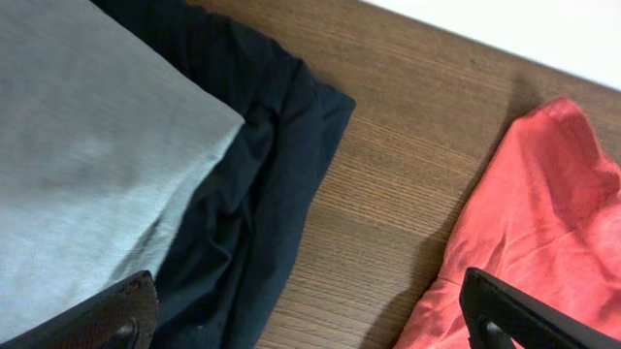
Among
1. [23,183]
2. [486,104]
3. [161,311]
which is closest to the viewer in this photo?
[23,183]

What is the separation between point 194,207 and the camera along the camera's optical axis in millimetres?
173

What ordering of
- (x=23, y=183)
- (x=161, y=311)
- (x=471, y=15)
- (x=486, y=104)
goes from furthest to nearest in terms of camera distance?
(x=486, y=104) → (x=471, y=15) → (x=161, y=311) → (x=23, y=183)

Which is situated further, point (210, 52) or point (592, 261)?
point (592, 261)

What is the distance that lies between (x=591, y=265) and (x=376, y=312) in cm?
16.2

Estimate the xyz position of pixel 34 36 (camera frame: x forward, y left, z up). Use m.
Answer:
(0.127, 0.113, 0.057)

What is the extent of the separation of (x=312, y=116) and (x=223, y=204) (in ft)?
0.233

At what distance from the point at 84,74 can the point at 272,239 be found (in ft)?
0.382

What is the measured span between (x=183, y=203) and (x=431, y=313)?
179mm

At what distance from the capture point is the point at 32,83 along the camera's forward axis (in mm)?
126

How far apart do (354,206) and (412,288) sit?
7.1cm

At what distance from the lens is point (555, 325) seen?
61mm

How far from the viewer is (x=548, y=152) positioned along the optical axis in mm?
232

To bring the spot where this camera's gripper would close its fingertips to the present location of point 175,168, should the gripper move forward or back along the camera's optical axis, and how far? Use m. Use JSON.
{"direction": "forward", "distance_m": 0.042}

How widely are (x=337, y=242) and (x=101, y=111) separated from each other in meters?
0.155

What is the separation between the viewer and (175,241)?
171 mm

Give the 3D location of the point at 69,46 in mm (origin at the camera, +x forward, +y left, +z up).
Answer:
(130, 101, 54)

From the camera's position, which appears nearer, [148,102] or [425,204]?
[148,102]

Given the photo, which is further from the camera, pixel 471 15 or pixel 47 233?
pixel 471 15

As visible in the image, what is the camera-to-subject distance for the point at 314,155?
18.7 cm

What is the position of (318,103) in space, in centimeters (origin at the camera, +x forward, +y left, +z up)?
(18.7, -0.4, 4.3)

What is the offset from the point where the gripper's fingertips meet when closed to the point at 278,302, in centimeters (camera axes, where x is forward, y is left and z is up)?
(11.7, 2.1, -5.3)

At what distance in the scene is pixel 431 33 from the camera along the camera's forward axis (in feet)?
0.754

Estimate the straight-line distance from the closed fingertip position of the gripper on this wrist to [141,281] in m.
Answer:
0.047

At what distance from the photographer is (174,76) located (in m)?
0.143

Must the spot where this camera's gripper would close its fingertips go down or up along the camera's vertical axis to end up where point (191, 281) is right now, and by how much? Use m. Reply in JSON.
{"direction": "down", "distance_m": 0.024}

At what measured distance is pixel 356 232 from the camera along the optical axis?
219 mm
